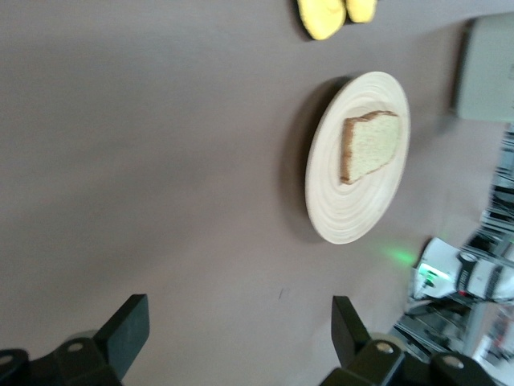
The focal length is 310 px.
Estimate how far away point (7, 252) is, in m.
0.27
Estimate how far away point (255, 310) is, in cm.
52.3
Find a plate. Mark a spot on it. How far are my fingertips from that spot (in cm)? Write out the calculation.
Where the fingertips would meet: pixel (240, 314), depth ≈ 16.4 cm
Plate: pixel (345, 209), depth ≈ 57.9 cm
Ahead = object depth − fingertip depth = 57.9 − 16.4 = 41.5 cm
Right of the fingertips ≈ 17.0 cm
Down from the fingertips ≈ -3.8 cm
Total distance = √(ahead² + right² + down²) = √(41.5² + 17.0² + (-3.8)²) = 45.0 cm
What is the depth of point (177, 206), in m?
0.37
